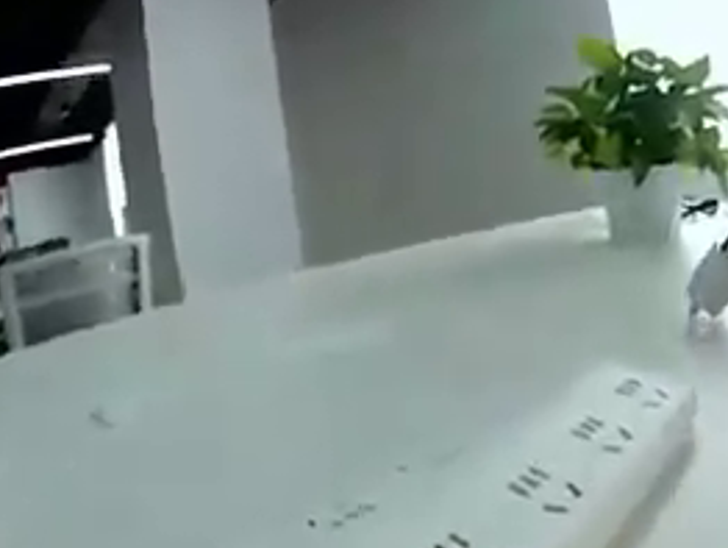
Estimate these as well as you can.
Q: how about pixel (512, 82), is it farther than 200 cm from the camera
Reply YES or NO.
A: YES
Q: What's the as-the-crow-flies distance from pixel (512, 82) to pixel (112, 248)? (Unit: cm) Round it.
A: 196 cm
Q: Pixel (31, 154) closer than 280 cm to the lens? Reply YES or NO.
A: NO
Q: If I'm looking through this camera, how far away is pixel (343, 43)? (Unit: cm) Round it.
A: 340 cm
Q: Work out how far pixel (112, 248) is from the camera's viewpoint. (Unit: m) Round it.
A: 1.51 m
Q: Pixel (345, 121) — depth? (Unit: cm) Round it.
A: 351 cm
